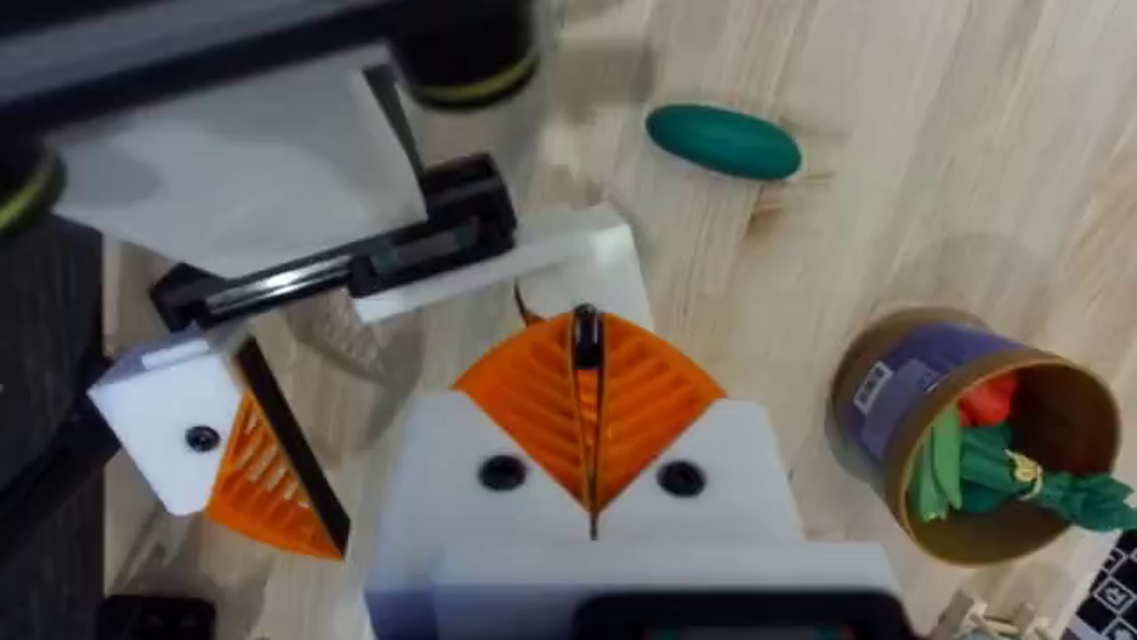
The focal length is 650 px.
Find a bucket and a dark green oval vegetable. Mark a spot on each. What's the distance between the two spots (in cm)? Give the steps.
Bucket: pixel (889, 400), depth: about 38.4 cm
Dark green oval vegetable: pixel (722, 137), depth: about 35.0 cm
Difference in the image plane: about 18.1 cm
Depth difference = 38.4 - 35.0 = 3.4 cm
Distance = sqrt(difference in the image plane^2 + depth difference^2) = sqrt(18.1^2 + 3.4^2) = 18.4 cm
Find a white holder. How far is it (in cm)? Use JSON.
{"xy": [572, 264], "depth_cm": 20.3}
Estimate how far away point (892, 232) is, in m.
0.42
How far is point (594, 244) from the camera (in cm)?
20.1
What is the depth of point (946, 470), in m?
0.37
